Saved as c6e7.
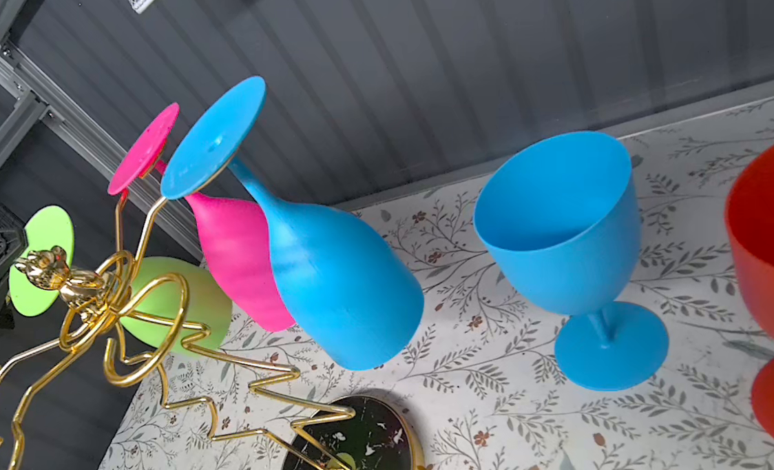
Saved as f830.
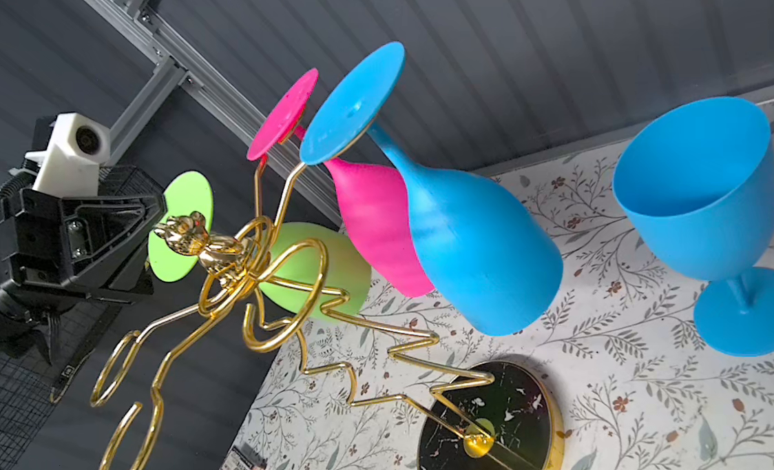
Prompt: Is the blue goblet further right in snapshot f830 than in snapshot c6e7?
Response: yes

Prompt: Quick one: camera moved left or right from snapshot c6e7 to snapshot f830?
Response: left

